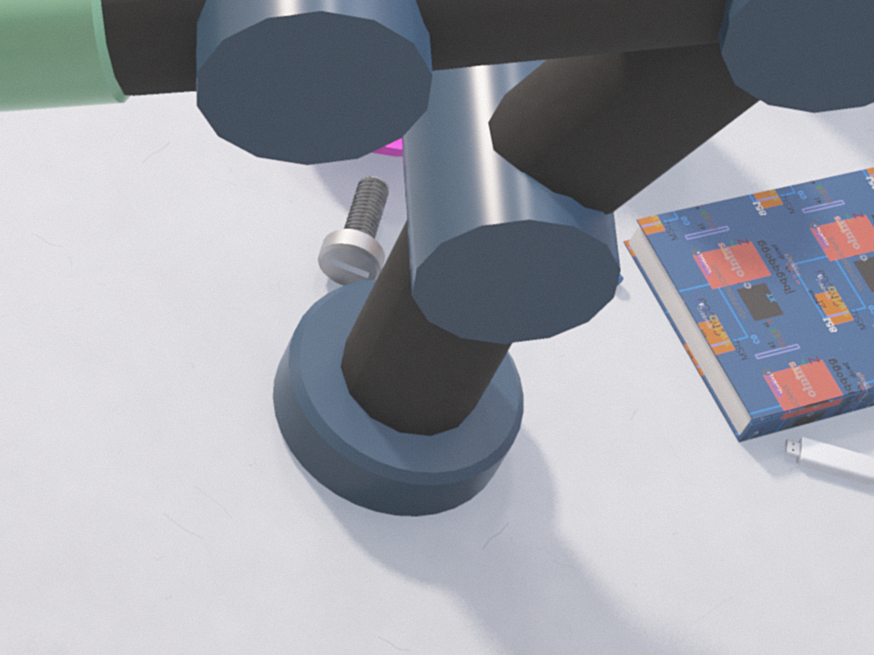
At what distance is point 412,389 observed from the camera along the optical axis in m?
1.25

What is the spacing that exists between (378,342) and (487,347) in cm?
5.0

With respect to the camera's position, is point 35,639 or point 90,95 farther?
point 35,639

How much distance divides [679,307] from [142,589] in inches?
12.71

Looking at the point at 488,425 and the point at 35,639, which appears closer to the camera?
the point at 35,639

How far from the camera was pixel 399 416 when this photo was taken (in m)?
1.26

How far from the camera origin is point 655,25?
1.05 meters

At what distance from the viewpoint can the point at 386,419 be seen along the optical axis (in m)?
1.27

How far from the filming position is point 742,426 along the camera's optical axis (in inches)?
54.07

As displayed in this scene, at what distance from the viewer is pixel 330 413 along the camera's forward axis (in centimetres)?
126.6

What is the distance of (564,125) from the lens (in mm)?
1125

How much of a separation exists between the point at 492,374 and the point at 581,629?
0.12 metres

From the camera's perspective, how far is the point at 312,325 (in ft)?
4.24

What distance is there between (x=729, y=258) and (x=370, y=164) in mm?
183

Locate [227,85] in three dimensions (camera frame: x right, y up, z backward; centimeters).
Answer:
(-7.4, 8.6, -101.7)

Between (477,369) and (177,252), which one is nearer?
(477,369)

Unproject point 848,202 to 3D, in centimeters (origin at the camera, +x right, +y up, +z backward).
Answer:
(21.0, 6.4, -146.4)
